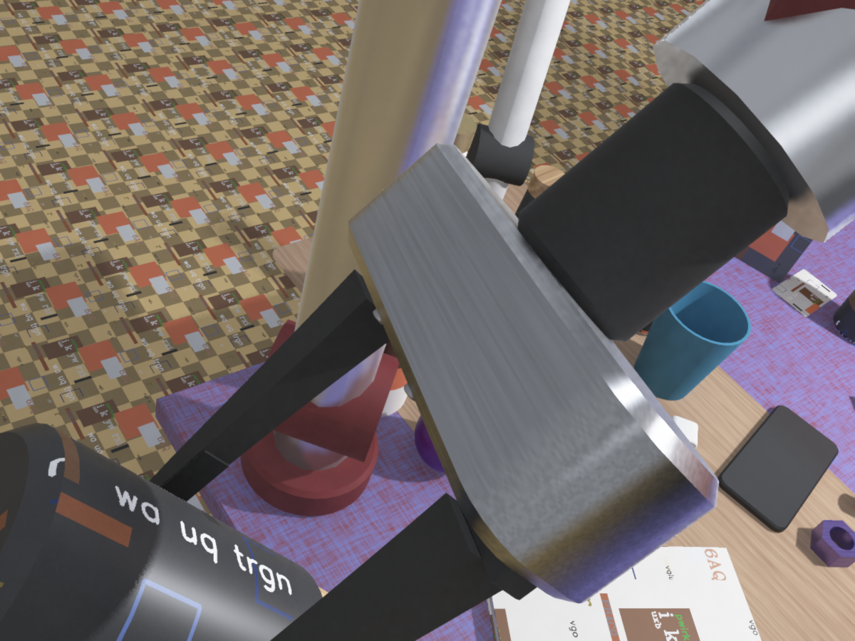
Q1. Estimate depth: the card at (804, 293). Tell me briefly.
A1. That's 44.0 inches.

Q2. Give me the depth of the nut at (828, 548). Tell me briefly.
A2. Roughly 32.1 inches from the viewpoint.

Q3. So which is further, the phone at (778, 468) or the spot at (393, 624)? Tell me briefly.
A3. Farther: the phone at (778, 468)

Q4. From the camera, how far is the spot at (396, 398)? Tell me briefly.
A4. 31.3 inches, roughly.

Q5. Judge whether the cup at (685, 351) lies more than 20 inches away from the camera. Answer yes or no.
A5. Yes

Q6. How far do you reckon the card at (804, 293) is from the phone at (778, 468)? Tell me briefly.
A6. About 12.8 inches.

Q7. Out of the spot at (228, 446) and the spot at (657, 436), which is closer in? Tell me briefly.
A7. The nearer one is the spot at (657, 436).

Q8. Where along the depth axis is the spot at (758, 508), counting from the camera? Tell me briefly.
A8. Around 33.0 inches.

